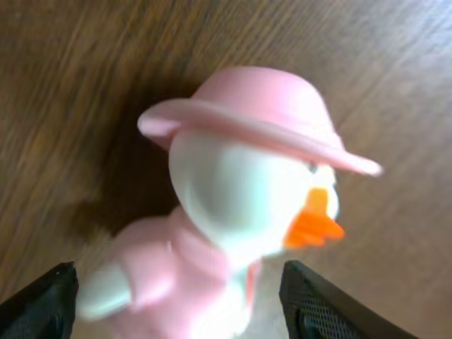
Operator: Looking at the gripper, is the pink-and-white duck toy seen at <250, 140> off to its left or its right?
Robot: right
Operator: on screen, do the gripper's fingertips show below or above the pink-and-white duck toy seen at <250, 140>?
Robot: below
